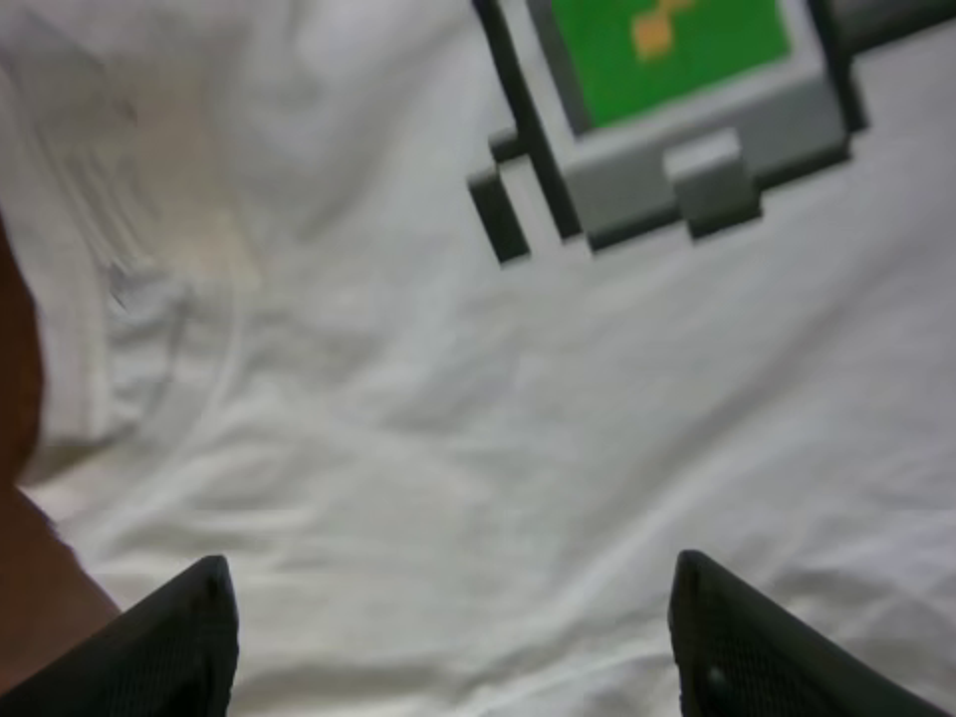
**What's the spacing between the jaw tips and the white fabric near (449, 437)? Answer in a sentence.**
Measured at the fingertips, my distance to the white fabric near (449, 437) is 4.1 in.

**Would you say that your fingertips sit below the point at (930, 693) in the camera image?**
No.

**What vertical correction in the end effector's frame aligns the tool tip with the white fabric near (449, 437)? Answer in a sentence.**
The up/down move of the end effector in its own frame that lines it up with the white fabric near (449, 437) is 1.4 in down.

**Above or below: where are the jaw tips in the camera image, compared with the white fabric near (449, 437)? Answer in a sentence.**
In the camera image, the jaw tips are below the white fabric near (449, 437).

